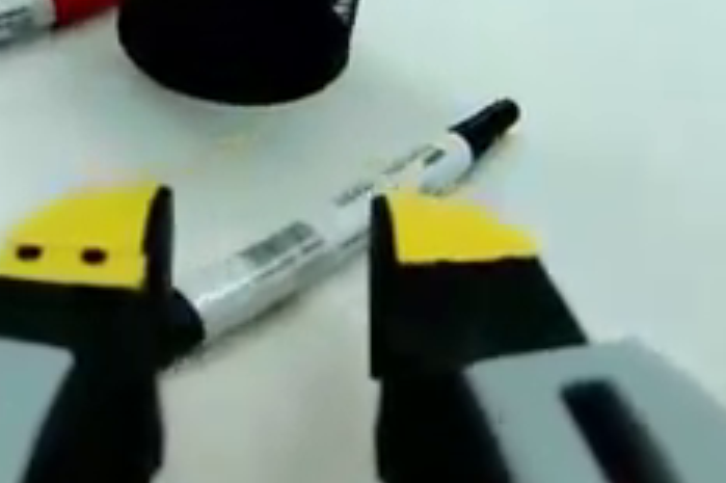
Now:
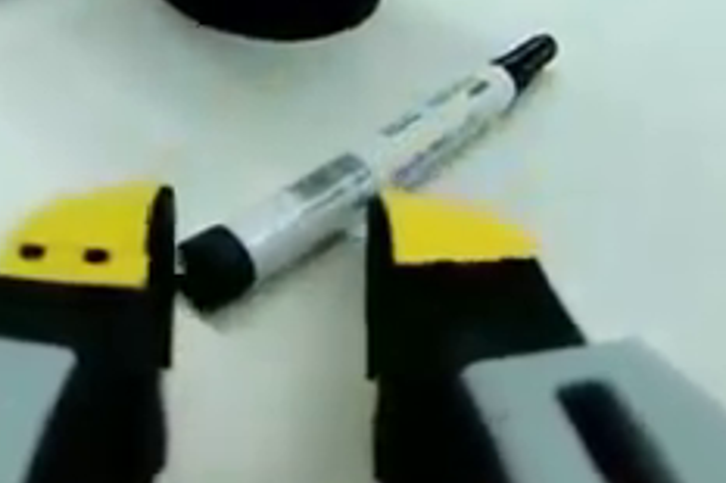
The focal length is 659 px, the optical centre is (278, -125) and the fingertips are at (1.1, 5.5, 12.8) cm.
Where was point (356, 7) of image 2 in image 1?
[323, 70]
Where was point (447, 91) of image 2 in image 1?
[403, 160]
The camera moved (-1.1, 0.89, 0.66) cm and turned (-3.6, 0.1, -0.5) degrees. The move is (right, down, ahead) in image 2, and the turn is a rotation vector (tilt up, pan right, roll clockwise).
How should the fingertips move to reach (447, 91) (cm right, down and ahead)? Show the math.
Match in image 1: (403, 160)
Lens distortion: noticeable, but triangulation still works here
Without the rotation = (403, 160) rotated by (3.6, -0.1, 0.5) degrees = (396, 113)
Disparity in x = 396 − 447 = -51 px
Pixels from centre = 396 − 278 = 118 px
Depth = (focal length × move right − pixels from centre × move ahead) / disparity = (659 × (-1.1) − 118 × 0.66) / (-51) = (-724.9 − 77.88) / (-51) = -802.78 / (-51) = 15.7 cm
Right of the camera ≈ 4.3 cm
Down from the camera ≈ 5.5 cm
Offset = (right, down, depth) − fingertips = (4.3, 5.5, 15.7) − (1.1, 5.5, 12.8) = (3.2, 0.0, 2.9) cm
Between the fingers? no
